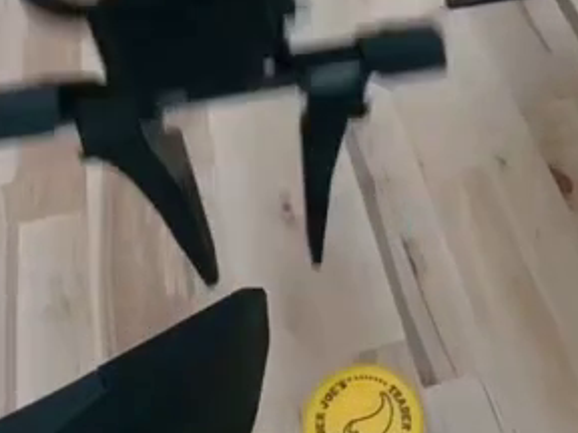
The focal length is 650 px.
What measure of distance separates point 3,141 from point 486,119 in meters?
0.317

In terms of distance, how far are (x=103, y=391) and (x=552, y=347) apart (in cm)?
34.5

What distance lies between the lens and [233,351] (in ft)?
0.304

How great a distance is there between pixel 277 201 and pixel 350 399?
0.207m

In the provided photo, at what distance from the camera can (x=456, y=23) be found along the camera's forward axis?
0.517m

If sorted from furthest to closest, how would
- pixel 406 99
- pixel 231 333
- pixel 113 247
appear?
1. pixel 406 99
2. pixel 113 247
3. pixel 231 333

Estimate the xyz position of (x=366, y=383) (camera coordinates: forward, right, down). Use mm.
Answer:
(263, 32, 68)

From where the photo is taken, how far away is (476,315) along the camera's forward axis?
0.383 meters

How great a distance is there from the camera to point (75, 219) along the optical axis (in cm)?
46.1

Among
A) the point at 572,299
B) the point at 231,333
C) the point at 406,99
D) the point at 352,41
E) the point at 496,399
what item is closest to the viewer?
the point at 231,333

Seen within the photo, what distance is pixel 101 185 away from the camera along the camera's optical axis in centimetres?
47.4

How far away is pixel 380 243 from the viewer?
1.375 feet

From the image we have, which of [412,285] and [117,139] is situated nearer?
[117,139]

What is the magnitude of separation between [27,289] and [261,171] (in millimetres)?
163

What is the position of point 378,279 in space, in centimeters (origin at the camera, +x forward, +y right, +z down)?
(40.5, 5.7, 4.0)

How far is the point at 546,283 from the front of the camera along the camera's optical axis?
38.7 centimetres

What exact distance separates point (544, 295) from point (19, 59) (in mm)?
436

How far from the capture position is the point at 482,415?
351 mm

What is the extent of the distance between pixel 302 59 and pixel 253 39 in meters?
0.063

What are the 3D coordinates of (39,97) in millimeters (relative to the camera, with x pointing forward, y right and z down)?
(269, -93, -46)

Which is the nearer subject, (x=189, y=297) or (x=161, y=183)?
(x=161, y=183)

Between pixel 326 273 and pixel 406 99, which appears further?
pixel 406 99

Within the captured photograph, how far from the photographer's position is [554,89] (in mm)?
468
